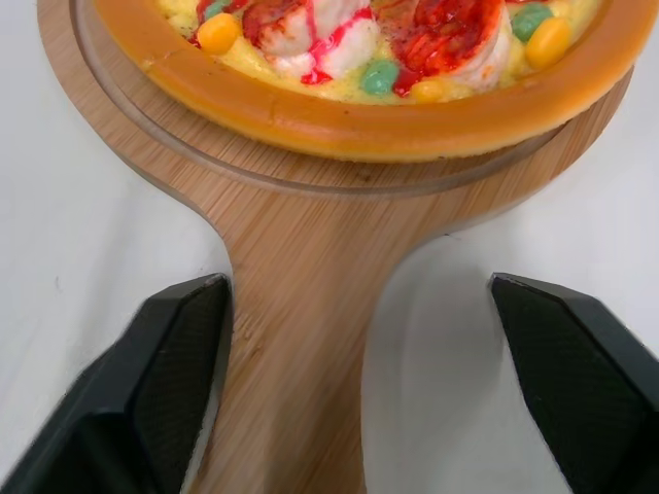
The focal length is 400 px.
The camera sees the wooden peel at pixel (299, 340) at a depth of 0.09 m.
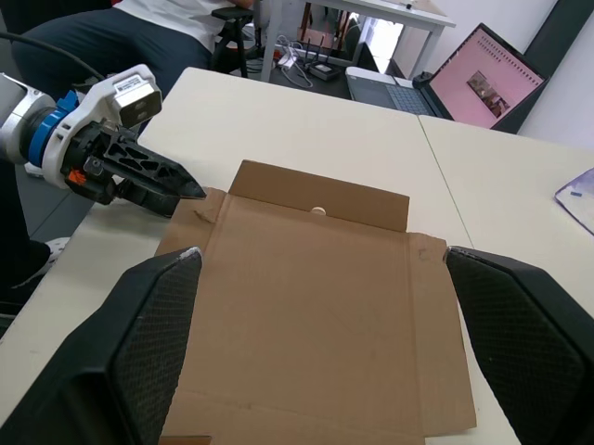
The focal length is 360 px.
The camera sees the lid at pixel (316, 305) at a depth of 0.30 m.
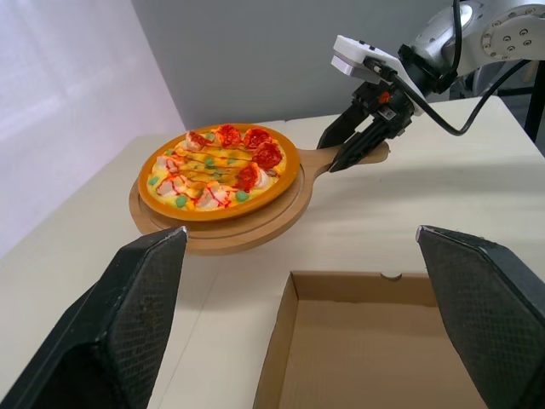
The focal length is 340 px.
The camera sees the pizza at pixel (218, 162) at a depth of 0.35 m.
